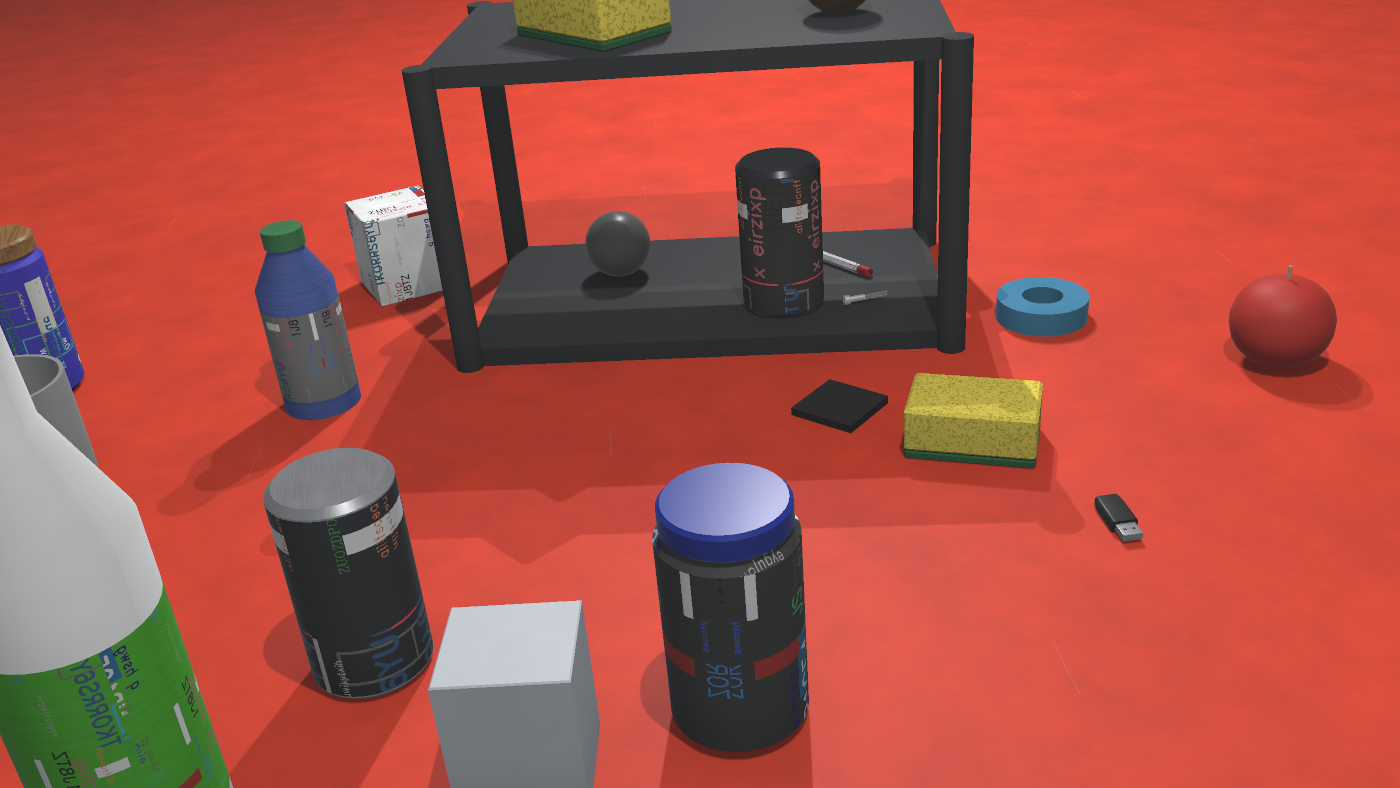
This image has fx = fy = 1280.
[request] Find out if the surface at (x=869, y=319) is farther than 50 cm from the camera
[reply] Yes.
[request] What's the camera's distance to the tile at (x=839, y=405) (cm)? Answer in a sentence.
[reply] The camera's distance to the tile at (x=839, y=405) comes out to 91 cm.
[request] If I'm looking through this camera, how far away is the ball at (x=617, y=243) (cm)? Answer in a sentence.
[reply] The distance from the camera to the ball at (x=617, y=243) is 108 cm.
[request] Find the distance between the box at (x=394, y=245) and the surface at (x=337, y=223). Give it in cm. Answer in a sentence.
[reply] Measured point to point, the box at (x=394, y=245) and the surface at (x=337, y=223) are 25 cm apart.
